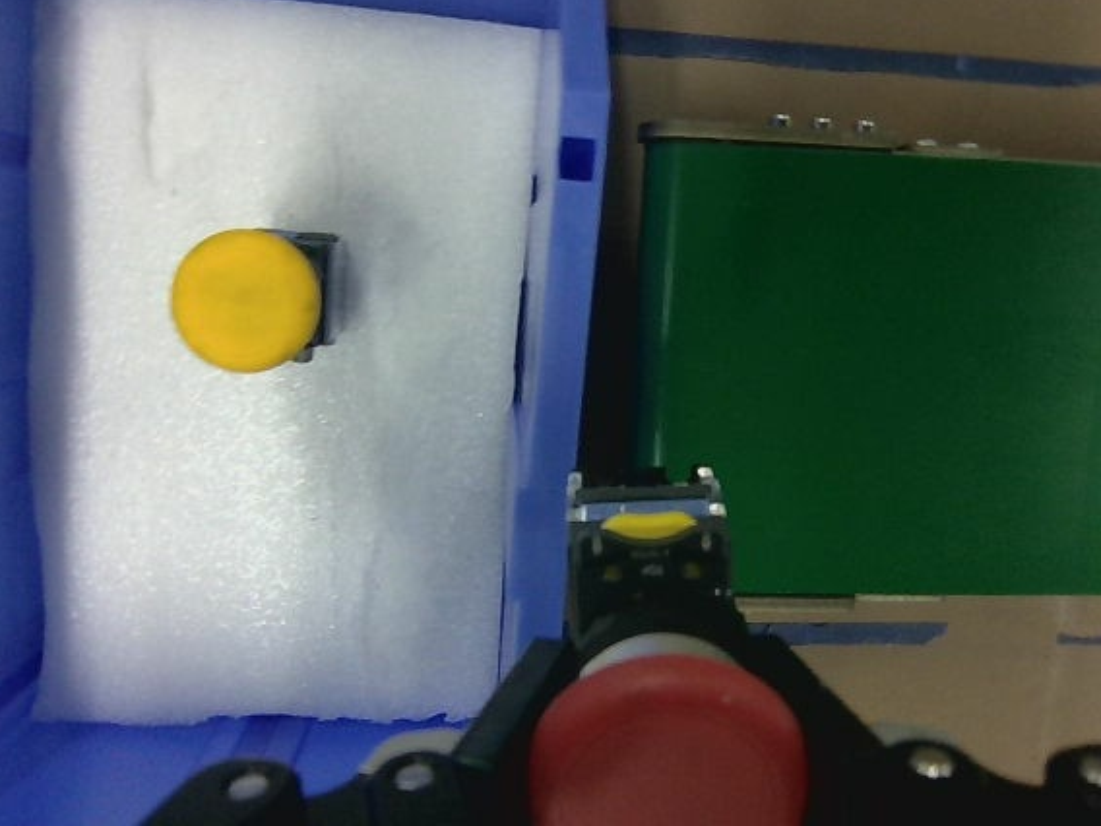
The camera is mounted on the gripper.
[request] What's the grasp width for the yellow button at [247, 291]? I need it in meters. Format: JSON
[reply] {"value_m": 0.04}
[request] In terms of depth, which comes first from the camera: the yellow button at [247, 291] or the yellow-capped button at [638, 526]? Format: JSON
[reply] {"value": "yellow-capped button"}
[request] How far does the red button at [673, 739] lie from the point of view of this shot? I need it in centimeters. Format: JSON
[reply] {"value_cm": 12}
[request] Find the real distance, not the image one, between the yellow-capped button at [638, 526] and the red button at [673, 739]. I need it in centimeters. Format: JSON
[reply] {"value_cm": 5}
